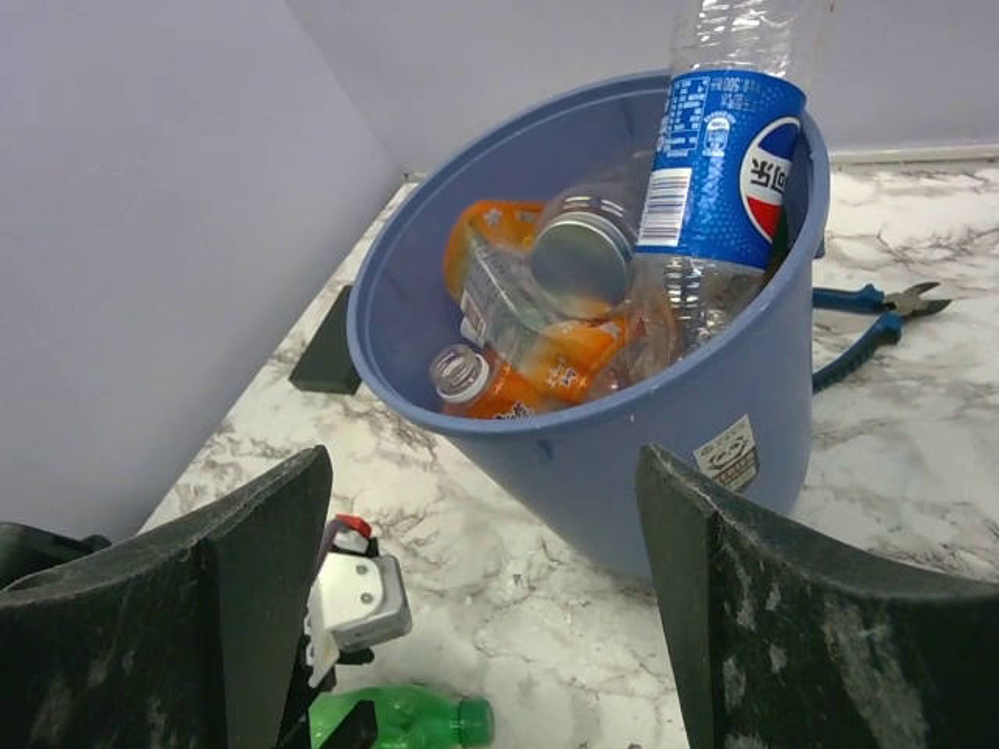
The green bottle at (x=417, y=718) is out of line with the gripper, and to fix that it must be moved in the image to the right.
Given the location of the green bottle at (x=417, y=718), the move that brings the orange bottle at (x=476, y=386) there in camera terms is 1.9 inches left, 9.3 inches down and 4.3 inches forward.
